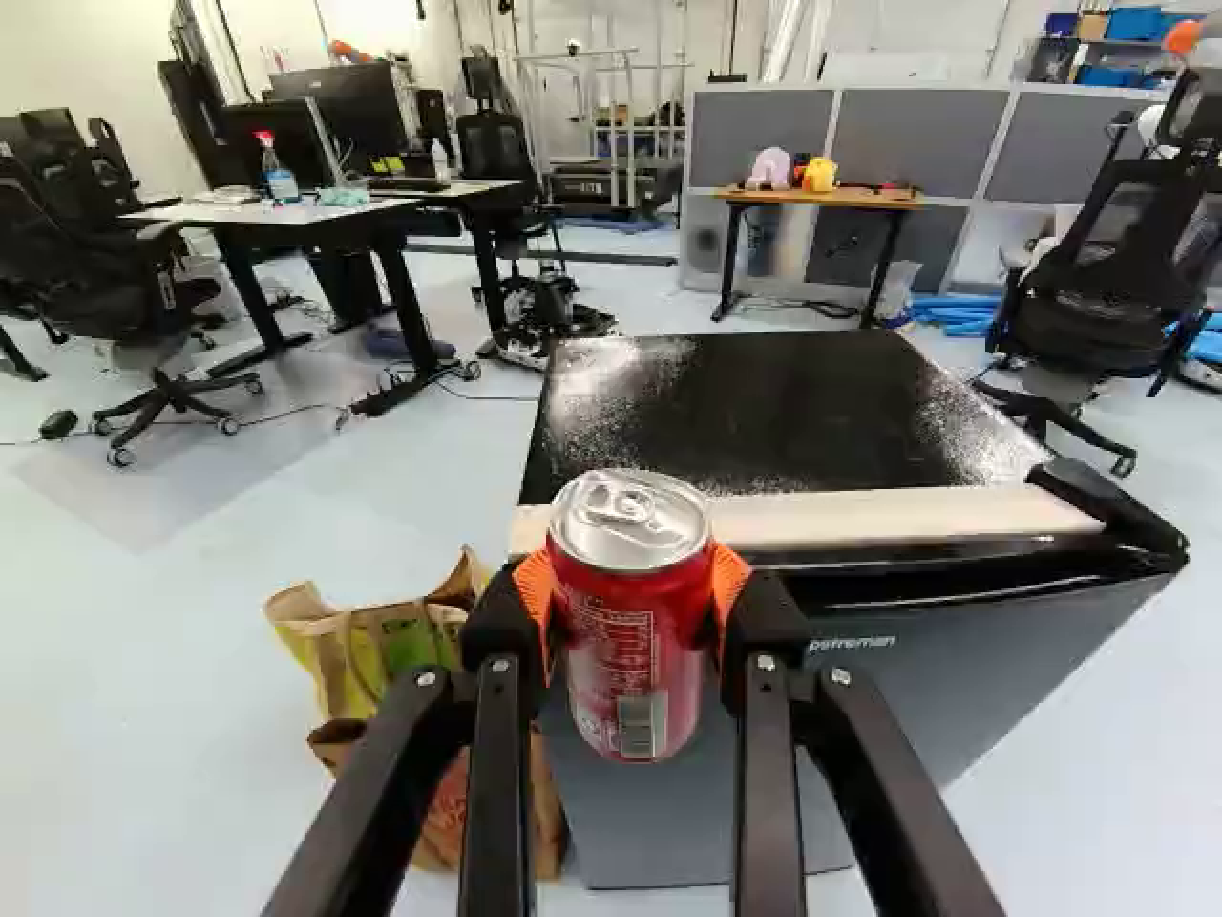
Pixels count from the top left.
the red aluminium drink can how wide
I need it in mm. Leave out the unit.
47
Estimate the camera's range to the red aluminium drink can. I need it in mm. Leave out the unit.
141
The length of the red aluminium drink can is what, in mm? Leave out the unit.
114
